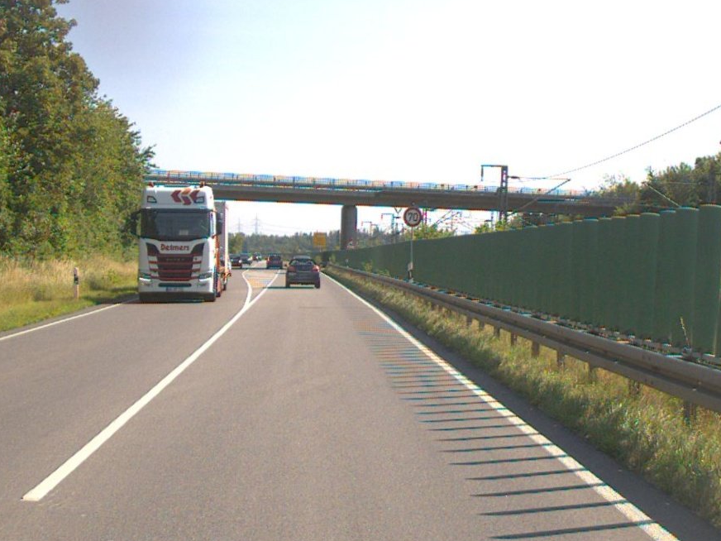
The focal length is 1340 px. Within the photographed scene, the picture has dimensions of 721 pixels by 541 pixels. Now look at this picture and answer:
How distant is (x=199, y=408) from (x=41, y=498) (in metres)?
5.18

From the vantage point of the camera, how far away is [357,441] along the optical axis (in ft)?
36.4

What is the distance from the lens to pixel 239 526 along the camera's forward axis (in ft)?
25.1

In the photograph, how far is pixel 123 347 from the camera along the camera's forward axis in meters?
22.1

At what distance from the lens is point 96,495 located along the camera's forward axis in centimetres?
846

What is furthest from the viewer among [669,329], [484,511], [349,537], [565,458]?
[669,329]

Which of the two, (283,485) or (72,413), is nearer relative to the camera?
(283,485)

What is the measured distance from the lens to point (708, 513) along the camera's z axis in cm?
824

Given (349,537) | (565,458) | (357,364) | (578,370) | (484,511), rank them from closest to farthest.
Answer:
(349,537) → (484,511) → (565,458) → (578,370) → (357,364)

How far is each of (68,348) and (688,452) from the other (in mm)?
13971

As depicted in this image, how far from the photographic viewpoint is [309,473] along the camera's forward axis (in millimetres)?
9394

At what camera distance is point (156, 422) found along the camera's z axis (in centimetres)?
1224

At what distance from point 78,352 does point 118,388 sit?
227 inches

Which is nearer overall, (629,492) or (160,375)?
(629,492)

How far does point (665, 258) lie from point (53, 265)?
39941mm

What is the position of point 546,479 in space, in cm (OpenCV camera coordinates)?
(131, 140, 939)

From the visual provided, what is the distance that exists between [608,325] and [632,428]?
11.4 ft

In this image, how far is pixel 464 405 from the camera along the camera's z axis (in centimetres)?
1392

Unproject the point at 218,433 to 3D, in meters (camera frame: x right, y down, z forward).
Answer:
(-1.22, 1.33, 11.51)

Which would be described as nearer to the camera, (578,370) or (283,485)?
(283,485)

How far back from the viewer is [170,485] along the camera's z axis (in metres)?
8.83

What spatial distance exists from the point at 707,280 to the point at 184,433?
4.63 m

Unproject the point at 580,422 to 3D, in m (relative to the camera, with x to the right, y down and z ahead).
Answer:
(2.04, 1.35, 12.43)
